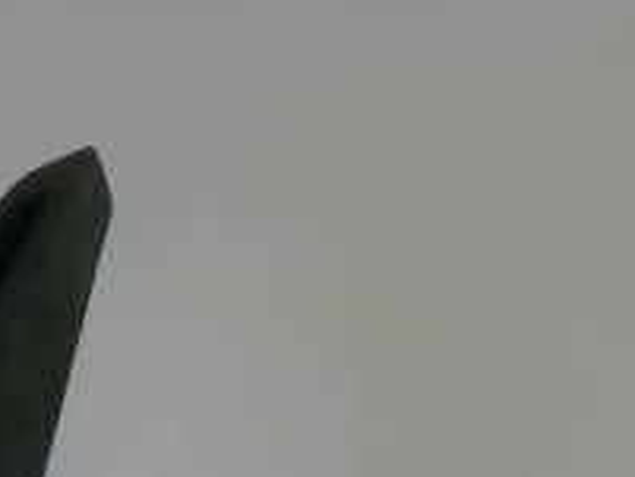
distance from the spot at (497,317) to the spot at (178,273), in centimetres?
9.9 cm

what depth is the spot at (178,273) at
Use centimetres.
32.0 cm

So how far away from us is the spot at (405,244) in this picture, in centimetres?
32.0 cm

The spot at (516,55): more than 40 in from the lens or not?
No

